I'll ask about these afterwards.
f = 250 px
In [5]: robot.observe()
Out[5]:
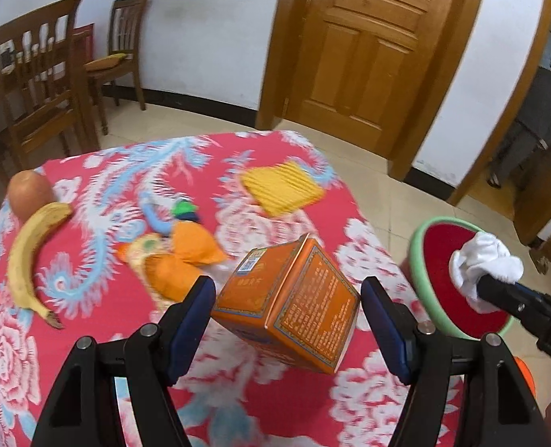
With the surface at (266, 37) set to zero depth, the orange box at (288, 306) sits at -38.2 inches.
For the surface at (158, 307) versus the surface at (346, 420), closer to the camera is the surface at (346, 420).
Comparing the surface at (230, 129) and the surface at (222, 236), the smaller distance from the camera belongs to the surface at (222, 236).
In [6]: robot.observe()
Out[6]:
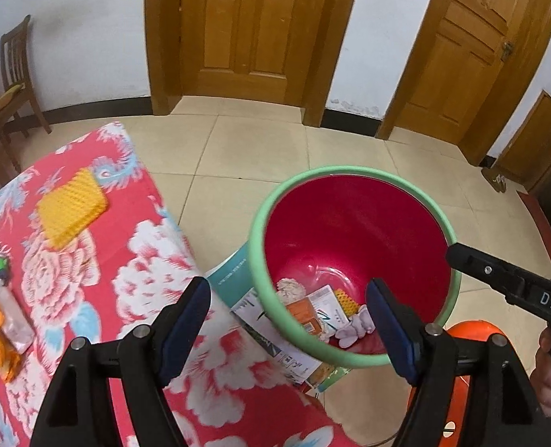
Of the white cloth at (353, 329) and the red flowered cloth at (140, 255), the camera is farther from the white cloth.
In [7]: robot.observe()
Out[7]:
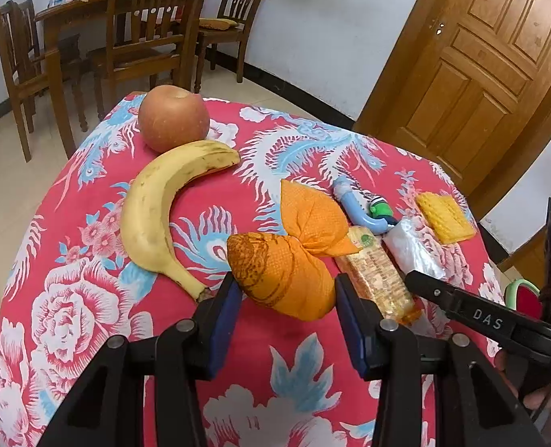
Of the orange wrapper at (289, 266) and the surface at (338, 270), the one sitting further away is the surface at (338, 270).
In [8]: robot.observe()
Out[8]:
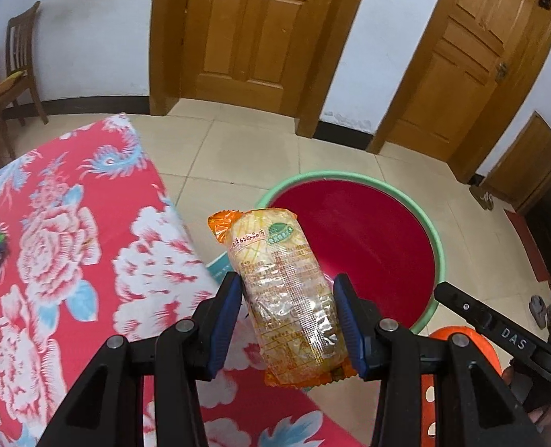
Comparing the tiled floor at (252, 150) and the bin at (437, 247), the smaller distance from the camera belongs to the bin.
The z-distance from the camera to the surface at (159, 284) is 7.1 inches.
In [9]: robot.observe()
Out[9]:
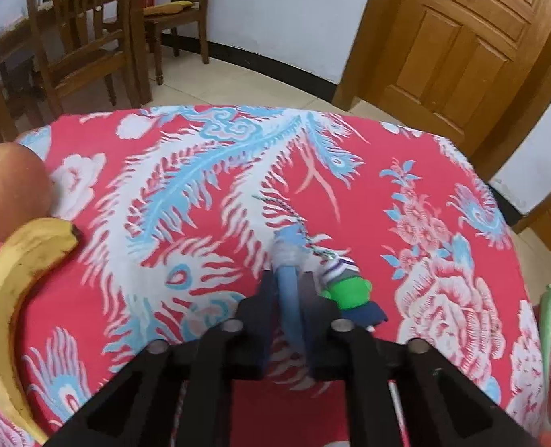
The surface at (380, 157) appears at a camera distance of 8.0 inches.
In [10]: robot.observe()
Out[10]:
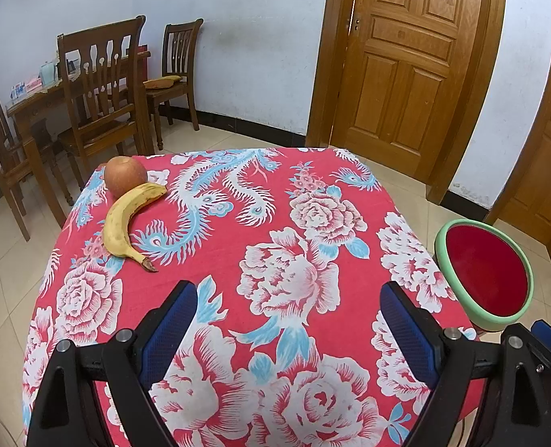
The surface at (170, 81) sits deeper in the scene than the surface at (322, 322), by 47.3 inches.
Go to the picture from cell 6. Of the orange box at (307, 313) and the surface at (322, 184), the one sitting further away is the orange box at (307, 313).
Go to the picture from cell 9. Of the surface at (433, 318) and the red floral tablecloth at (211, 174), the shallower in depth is the surface at (433, 318).
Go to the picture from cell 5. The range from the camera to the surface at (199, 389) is 6.2 inches.
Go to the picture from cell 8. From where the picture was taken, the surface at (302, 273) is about 4.6 inches away.
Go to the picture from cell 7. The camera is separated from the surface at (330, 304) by 4.6 inches.
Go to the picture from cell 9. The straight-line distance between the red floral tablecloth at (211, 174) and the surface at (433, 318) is 7.0 inches.
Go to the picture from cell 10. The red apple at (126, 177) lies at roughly 12.9 inches from the camera.
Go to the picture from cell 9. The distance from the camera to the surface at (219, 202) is 6.0 inches.
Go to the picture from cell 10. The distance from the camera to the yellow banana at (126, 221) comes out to 11.6 inches.
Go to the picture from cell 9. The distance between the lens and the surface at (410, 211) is 6.8 inches.
